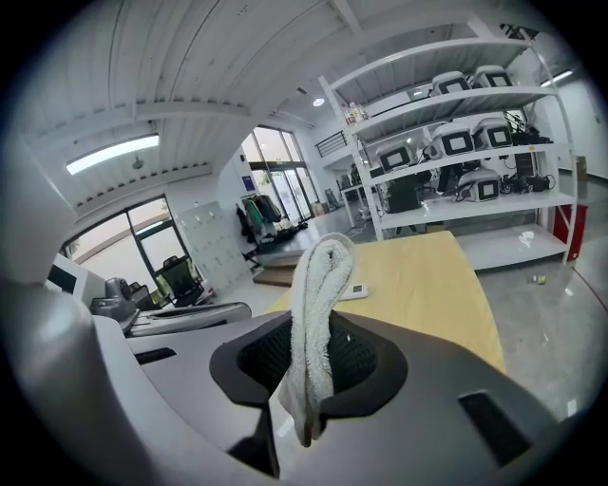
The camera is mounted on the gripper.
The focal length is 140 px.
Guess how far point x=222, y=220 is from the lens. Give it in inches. About 105.9 inches.
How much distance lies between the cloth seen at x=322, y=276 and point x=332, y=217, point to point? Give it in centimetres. I get 450.9 centimetres.
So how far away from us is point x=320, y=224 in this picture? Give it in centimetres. Depth: 417.3 centimetres.
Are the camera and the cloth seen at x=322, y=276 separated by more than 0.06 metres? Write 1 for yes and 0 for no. 1
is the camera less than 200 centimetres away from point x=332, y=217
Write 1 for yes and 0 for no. 0
